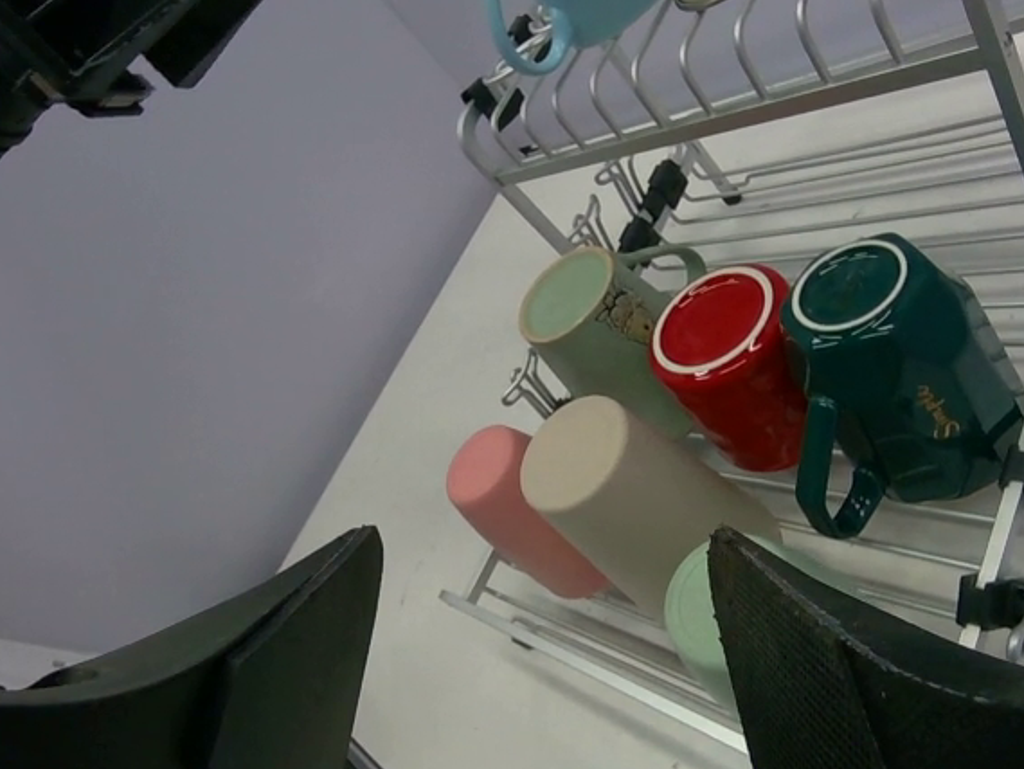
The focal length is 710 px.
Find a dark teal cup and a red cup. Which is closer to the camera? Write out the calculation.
Dark teal cup: pixel (904, 370), depth ≈ 26.8 cm
Red cup: pixel (717, 346), depth ≈ 35.1 cm
Compare the depths: 26.8 < 35.1
Closer to the camera: dark teal cup
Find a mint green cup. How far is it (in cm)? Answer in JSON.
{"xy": [589, 314], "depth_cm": 40.0}
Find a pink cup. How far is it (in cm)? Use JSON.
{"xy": [485, 494], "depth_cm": 38.1}
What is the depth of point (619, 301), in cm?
40.2
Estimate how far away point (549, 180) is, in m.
0.87
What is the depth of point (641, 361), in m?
0.42
